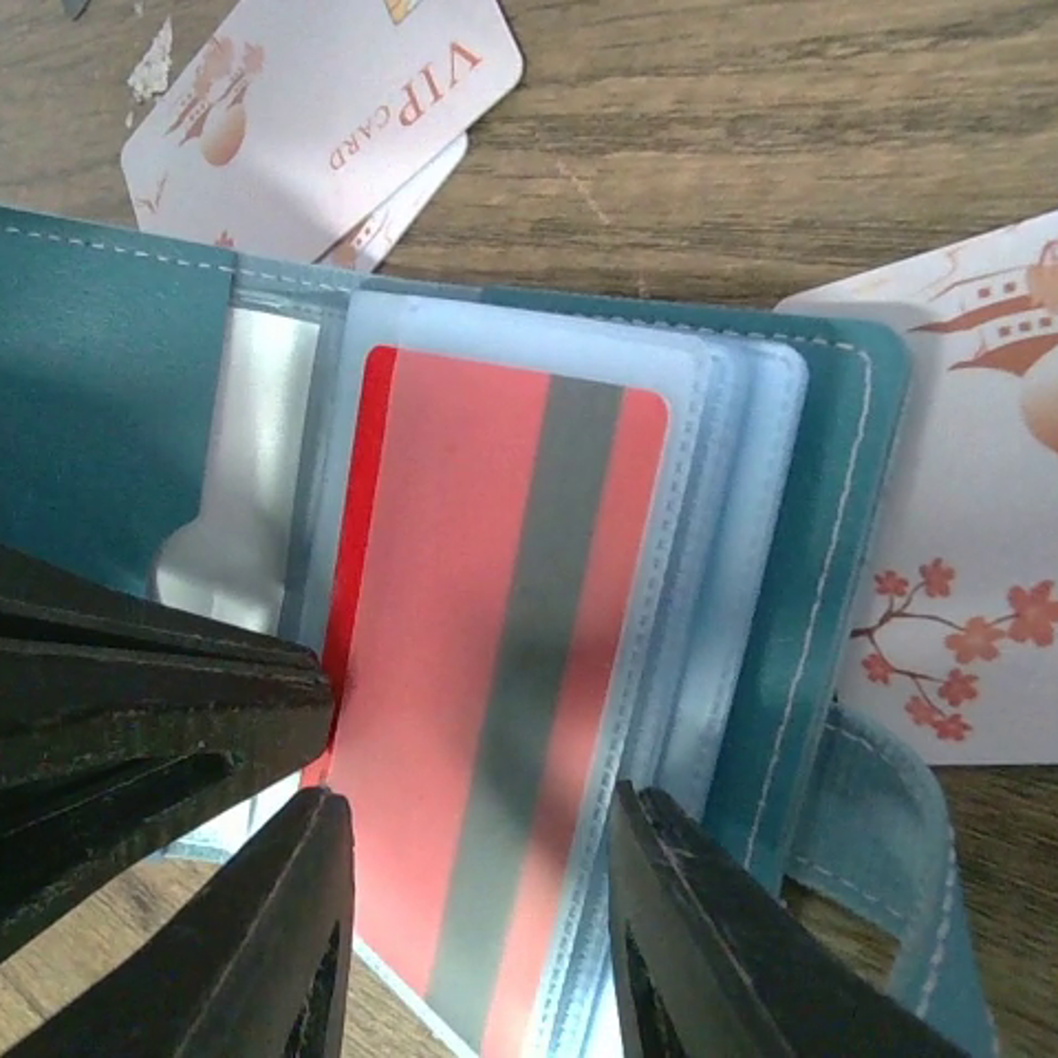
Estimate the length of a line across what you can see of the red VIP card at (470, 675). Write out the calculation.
Real size ≈ 8.4 cm
Opposite edges: (418, 991), (521, 370)
Size in the image = √((521 - 418)² + (991 - 370)²) = 629 px
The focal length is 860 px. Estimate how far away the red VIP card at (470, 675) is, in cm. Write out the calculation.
Distance from the camera = focal length · real size / size in the image = 860 · 8.4 / 629 = 11.5 cm
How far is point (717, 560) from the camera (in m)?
0.092
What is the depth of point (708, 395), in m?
0.087
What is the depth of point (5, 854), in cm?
11.7
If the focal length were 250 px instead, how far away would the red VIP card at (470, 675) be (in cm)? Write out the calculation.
Distance from the camera = focal length · real size / size in the image = 250 · 8.4 / 629 = 3.3 cm
